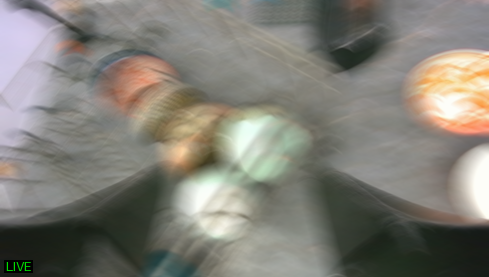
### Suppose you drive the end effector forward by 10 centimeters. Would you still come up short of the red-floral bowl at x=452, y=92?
Yes.

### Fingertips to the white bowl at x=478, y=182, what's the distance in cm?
Approx. 31.7 centimeters.

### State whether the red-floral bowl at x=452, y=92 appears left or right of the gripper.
Right.

